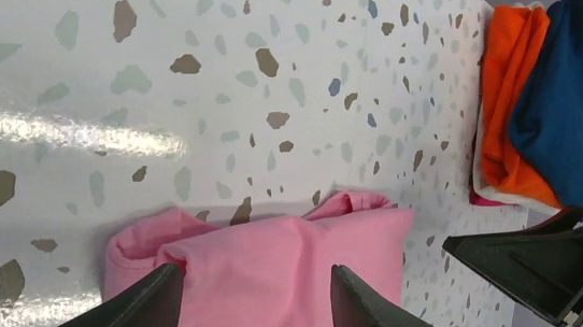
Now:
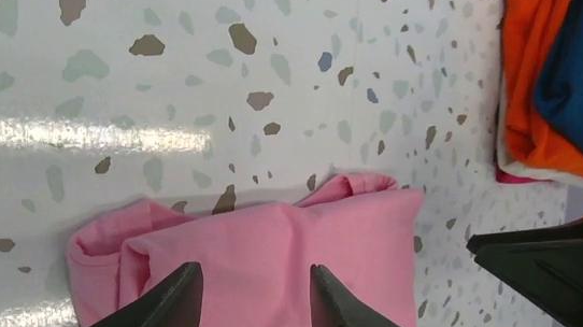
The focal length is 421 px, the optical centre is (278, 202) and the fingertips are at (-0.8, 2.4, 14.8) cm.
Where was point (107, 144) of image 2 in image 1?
[144, 154]
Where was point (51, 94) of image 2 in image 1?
[99, 105]
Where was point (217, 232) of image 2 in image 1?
[240, 242]
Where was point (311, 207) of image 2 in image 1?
[317, 220]
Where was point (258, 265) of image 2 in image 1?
[272, 273]
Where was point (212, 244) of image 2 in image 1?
[235, 253]
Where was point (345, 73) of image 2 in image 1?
[351, 99]
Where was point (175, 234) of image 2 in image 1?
[205, 242]
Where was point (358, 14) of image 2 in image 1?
[365, 45]
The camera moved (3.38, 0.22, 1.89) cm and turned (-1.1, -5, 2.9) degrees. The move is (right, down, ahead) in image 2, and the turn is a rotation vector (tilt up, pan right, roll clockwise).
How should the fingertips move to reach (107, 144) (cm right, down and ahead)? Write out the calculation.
Match in image 1: (144, 154)
Lens distortion: small
With the camera's turn undone = (144, 154) rotated by (1.1, 5, -2.9) degrees = (181, 153)
Disparity in x = 181 - 107 = 74 px
Pixels from centre = 181 - 278 = -97 px
Depth = (focal length · move right - pixels from centre · move ahead) / disparity = (421 · 3.38 - (-97) · 1.89) / 74 = (1422.98 - (-183.33)) / 74 = 1606.31 / 74 = 21.7 cm
Right of the camera = (x - centre x) · depth / focal length = (107 - 278) · 21.7 / 421 = -8.8 cm
Down from the camera = (y - centre y) · depth / focal length = (144 - 202) · 21.7 / 421 = -3.0 cm
Offset = (right, down, depth) - fingertips = (-8.8, -3.0, 21.7) - (-0.8, 2.4, 14.8) = (-8.0, -5.4, 6.9) cm
If I closed now, would that point be between the fingertips? no
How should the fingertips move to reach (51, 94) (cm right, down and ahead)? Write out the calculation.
Match in image 1: (99, 105)
Lens distortion: small
With the camera's turn undone = (99, 105) rotated by (1.1, 5, -2.9) degrees = (136, 108)
Disparity in x = 136 - 51 = 85 px
Pixels from centre = 136 - 278 = -142 px
Depth = (focal length · move right - pixels from centre · move ahead) / disparity = (421 · 3.38 - (-142) · 1.89) / 85 = (1422.98 - (-268.38)) / 85 = 1691.36 / 85 = 19.9 cm
Right of the camera ≈ -10.9 cm
Down from the camera ≈ -5.2 cm
Offset = (right, down, depth) - fingertips = (-10.9, -5.2, 19.9) - (-0.8, 2.4, 14.8) = (-10.1, -7.6, 5.1) cm
If I closed now, would that point be between the fingertips? no
